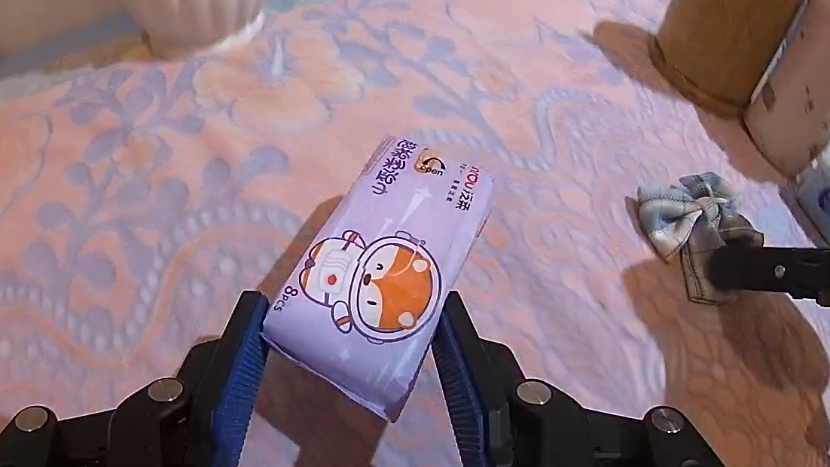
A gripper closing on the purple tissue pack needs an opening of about 4 centimeters.
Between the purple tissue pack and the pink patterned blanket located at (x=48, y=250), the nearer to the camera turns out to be the purple tissue pack.
